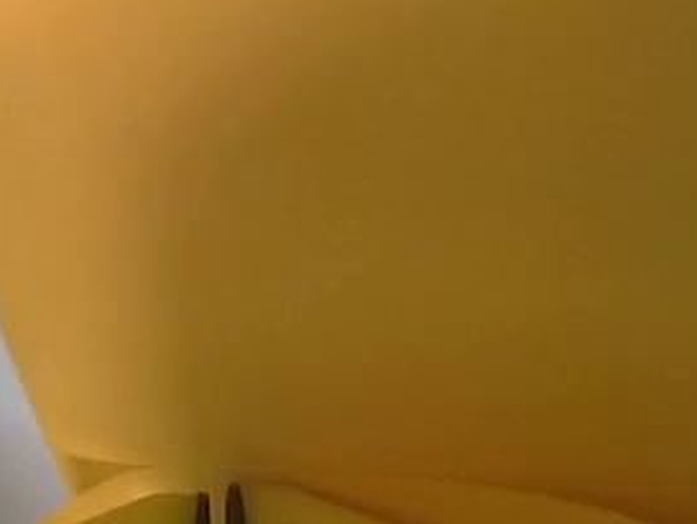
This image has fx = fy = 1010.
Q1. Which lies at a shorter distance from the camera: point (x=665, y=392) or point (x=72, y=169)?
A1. point (x=665, y=392)

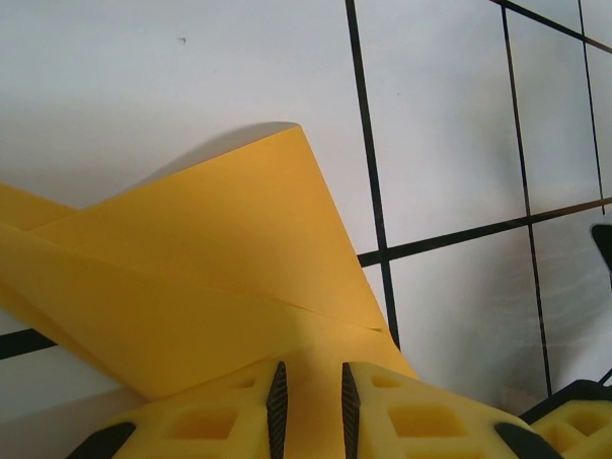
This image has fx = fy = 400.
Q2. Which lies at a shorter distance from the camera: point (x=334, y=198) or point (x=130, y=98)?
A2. point (x=130, y=98)

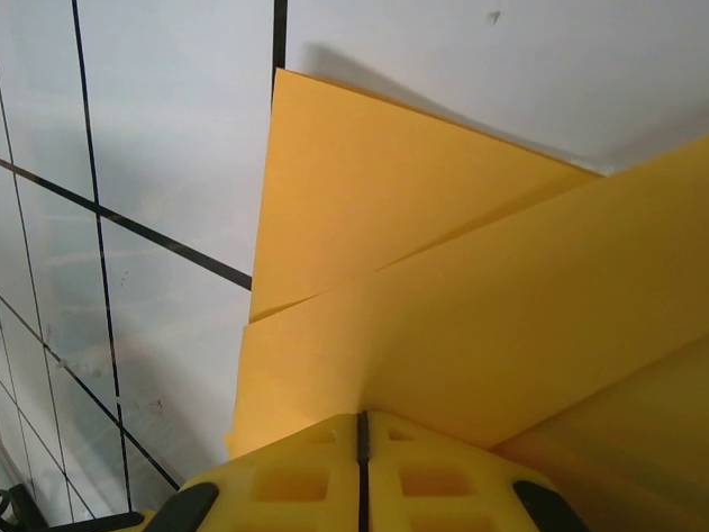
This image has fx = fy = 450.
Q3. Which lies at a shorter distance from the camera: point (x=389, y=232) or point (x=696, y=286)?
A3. point (x=696, y=286)

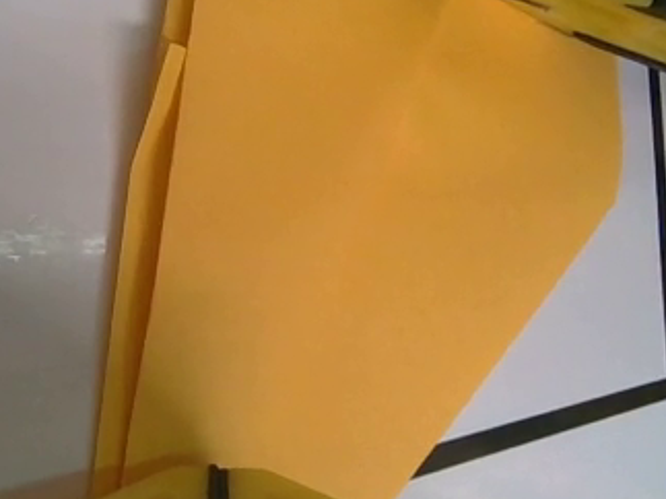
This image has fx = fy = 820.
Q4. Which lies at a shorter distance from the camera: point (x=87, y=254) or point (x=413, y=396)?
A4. point (x=87, y=254)

